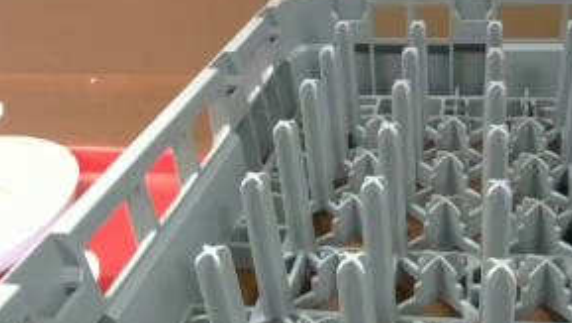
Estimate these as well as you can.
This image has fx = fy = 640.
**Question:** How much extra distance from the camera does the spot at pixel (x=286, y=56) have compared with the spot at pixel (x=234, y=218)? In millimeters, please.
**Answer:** Around 101 millimetres.

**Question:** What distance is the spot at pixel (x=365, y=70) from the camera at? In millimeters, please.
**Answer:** Around 503 millimetres.

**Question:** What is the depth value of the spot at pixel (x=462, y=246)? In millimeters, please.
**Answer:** Around 350 millimetres.

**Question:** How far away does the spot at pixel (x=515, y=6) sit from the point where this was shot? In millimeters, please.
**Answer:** Around 470 millimetres.

